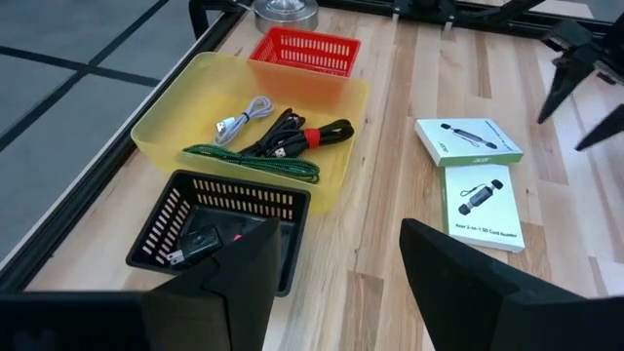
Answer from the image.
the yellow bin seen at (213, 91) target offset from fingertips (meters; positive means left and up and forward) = (0.17, 0.02, 0.41)
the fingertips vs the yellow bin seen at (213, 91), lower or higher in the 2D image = lower
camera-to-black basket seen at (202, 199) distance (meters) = 0.37
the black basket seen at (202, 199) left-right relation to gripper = left
